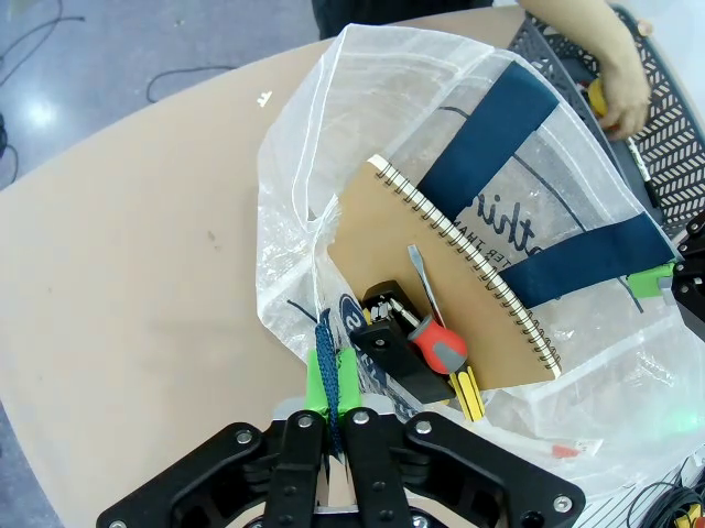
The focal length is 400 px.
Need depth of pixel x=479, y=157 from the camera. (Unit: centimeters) 22.1cm
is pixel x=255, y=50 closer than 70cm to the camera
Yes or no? no
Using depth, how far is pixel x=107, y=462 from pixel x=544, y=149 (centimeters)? 46.0cm
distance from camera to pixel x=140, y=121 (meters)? 0.371m
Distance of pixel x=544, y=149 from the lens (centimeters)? 19.3cm
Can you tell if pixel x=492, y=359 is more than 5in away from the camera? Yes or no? yes
